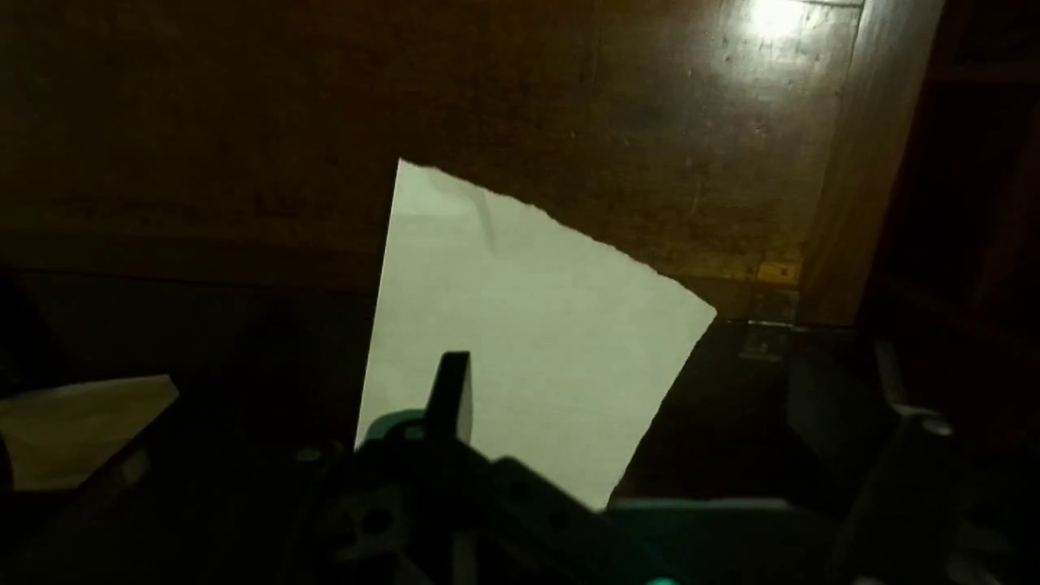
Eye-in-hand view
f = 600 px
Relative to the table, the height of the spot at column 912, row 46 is 0 millimeters.
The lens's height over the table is 484 millimeters.
